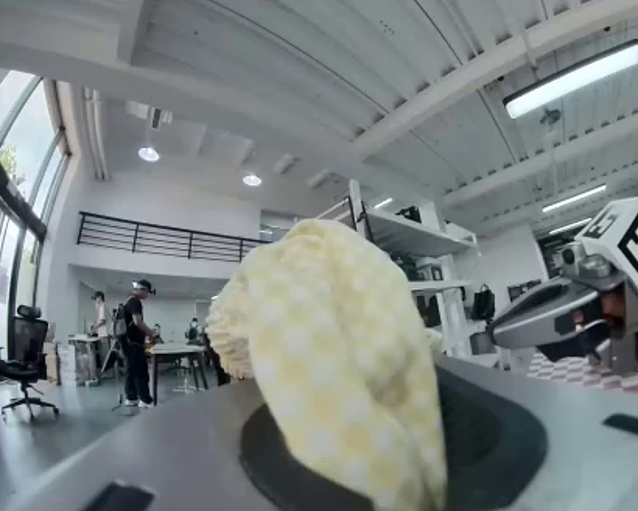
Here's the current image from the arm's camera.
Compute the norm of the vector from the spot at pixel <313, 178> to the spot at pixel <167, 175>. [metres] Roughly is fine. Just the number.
5.0
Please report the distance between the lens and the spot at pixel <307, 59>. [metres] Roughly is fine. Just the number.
1.3
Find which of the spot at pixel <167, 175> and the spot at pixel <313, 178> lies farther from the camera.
spot at pixel <313, 178>
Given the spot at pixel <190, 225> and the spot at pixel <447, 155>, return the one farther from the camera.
spot at pixel <190, 225>
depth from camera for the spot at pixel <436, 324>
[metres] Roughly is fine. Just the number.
3.2
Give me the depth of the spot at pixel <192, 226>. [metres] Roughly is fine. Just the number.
6.8
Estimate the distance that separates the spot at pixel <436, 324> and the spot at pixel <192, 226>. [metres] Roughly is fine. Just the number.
6.8
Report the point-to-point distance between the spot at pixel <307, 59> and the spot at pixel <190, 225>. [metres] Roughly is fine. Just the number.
6.6
